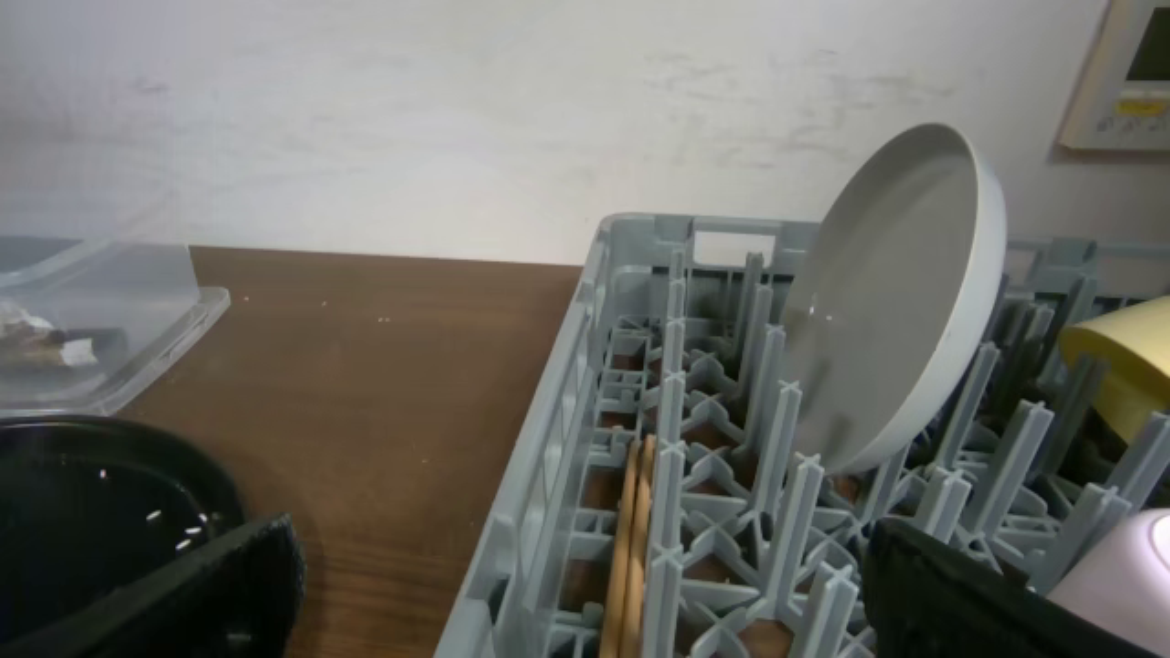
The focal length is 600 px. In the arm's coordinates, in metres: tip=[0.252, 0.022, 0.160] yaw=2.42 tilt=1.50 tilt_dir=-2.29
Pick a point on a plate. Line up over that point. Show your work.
Plate: at (896, 286)
Going straight down, the gripper lands: below the picture
Offset right in the picture ≈ 0.170 m
Offset up in the picture ≈ 0.224 m
Picture right, in the arm's axes = (cos(yaw), sin(yaw)) = (cos(2.42), sin(2.42)) = (-0.751, 0.661)
Picture up, in the arm's axes = (-sin(yaw), cos(yaw)) = (-0.661, -0.751)
Move = offset right × picture right + offset up × picture up = 0.170 × (-0.751, 0.661) + 0.224 × (-0.661, -0.751) = (-0.276, -0.056) m
New position = tip + move = (0.252, 0.022) + (-0.276, -0.056) = (-0.024, -0.034) m
Distance to move = √((-0.276)² + (-0.056)²) = 0.282 m
Lined up to begin with (within 0.02 m)? 0.282 ≥ 0.02, so no
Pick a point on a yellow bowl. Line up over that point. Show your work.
Yellow bowl: at (1123, 337)
Going straight down, the gripper lands: below the picture
Offset right in the picture ≈ 0.252 m
Offset up in the picture ≈ 0.172 m
Picture right, in the arm's axes = (cos(yaw), sin(yaw)) = (cos(2.42), sin(2.42)) = (-0.751, 0.661)
Picture up, in the arm's axes = (-sin(yaw), cos(yaw)) = (-0.661, -0.751)
Move = offset right × picture right + offset up × picture up = 0.252 × (-0.751, 0.661) + 0.172 × (-0.661, -0.751) = (-0.303, 0.037) m
New position = tip + move = (0.252, 0.022) + (-0.303, 0.037) = (-0.051, 0.059) m
Distance to move = √((-0.303)² + 0.037²) = 0.305 m
Lined up to begin with (within 0.02 m)? 0.305 ≥ 0.02, so no
